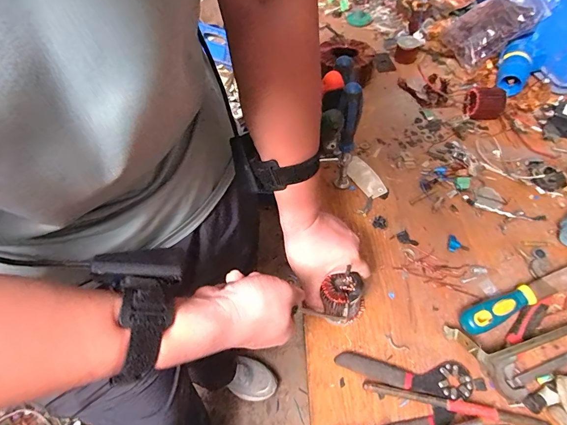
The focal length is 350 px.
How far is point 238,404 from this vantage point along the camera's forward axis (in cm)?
105.5

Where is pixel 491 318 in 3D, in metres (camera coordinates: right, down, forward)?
(0.250, 0.127, 0.415)

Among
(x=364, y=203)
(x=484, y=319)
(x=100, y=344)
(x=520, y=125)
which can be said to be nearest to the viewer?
(x=100, y=344)

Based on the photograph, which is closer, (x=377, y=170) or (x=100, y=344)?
(x=100, y=344)

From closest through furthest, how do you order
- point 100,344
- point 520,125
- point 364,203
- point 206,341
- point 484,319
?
point 100,344 → point 206,341 → point 484,319 → point 364,203 → point 520,125

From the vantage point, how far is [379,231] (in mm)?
542

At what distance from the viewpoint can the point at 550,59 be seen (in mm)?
725

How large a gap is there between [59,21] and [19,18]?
16mm

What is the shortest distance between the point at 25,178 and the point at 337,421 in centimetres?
37.1

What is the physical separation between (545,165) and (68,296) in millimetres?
705

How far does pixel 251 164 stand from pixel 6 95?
0.809 feet

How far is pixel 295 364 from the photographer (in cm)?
110.2

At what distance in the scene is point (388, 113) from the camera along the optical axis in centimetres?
72.8

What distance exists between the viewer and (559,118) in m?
0.646

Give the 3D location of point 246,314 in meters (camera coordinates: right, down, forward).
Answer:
(-0.030, 0.084, 0.288)

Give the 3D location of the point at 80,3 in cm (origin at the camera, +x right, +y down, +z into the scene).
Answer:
(-9.5, -9.8, 16.8)

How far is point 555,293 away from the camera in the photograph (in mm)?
462

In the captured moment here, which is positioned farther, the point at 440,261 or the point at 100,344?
the point at 440,261

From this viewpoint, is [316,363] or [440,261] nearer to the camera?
[316,363]

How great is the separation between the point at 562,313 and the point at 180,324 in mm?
483

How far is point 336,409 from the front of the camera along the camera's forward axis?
0.393 m

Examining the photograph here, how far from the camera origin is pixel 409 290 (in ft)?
1.577

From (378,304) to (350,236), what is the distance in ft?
0.368
